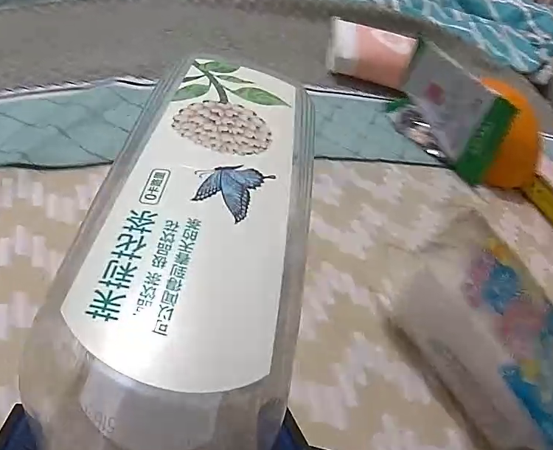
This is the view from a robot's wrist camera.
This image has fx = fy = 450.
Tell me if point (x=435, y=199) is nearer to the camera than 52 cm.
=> Yes.
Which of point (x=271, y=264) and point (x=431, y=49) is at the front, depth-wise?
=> point (x=271, y=264)
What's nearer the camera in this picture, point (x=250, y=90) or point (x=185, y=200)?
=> point (x=185, y=200)
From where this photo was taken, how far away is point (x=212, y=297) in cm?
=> 10.4
